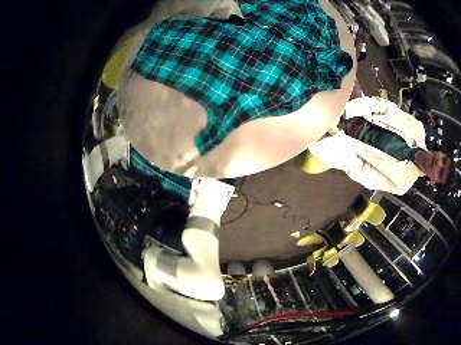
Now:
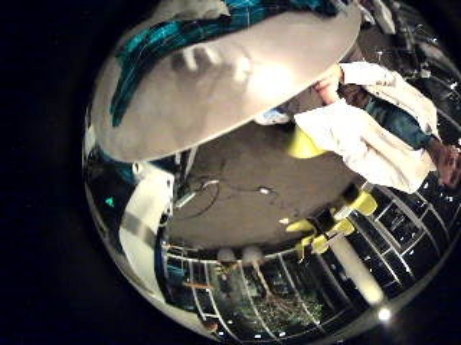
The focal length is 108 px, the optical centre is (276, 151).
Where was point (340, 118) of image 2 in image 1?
[341, 143]
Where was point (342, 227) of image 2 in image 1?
[352, 238]
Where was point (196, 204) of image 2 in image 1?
hidden
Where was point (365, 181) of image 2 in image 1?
[372, 193]
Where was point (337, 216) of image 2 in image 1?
[348, 229]
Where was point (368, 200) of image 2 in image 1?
[376, 210]
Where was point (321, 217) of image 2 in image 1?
[332, 230]
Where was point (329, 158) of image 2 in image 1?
[336, 173]
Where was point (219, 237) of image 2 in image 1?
[231, 251]
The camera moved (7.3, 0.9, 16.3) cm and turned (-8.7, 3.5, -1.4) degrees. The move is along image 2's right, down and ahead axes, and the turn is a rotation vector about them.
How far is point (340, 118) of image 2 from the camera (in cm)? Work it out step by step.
Same point in image 1: (341, 143)
Lens distortion: too large to triangulate
Depth ≈ 34.9 cm
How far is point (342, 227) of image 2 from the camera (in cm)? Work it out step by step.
Same point in image 1: (352, 238)
Lens distortion: too large to triangulate
Depth ≈ 209.4 cm
